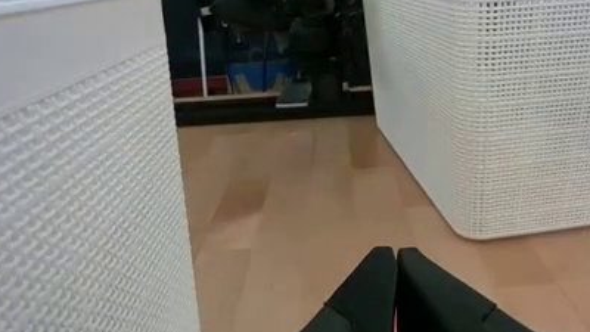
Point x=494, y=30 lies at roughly 0.30 m from the camera.
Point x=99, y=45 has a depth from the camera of 0.16 m.
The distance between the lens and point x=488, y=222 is 0.39 m.
